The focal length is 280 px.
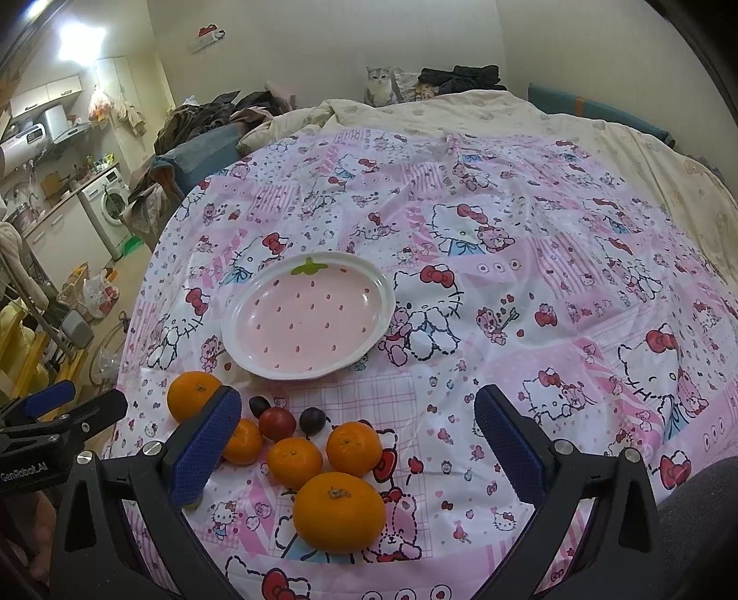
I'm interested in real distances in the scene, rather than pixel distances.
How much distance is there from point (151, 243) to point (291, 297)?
0.79m

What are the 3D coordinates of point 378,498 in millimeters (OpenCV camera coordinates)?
(14, 125, 157)

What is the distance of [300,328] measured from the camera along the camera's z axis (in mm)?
325

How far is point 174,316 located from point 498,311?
1.340 ft

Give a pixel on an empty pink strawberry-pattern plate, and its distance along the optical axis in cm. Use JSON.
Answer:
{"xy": [240, 351], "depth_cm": 28.3}

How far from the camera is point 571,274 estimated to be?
281 millimetres

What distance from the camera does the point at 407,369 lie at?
25.8 centimetres

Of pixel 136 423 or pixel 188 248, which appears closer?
pixel 136 423

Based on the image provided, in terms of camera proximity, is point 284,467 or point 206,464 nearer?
point 206,464

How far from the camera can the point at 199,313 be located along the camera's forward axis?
0.35 metres

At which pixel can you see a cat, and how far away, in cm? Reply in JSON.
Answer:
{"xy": [378, 85], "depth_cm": 105.8}

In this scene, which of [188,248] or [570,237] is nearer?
[570,237]

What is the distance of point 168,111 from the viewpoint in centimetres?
224.4

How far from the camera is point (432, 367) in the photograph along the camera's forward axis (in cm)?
25.3

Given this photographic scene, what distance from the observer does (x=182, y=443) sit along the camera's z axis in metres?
0.07

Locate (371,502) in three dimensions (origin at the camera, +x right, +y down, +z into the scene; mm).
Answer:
(9, 122, 148)

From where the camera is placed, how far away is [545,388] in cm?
20.4

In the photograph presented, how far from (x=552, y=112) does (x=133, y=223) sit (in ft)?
5.76

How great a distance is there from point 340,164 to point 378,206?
228mm
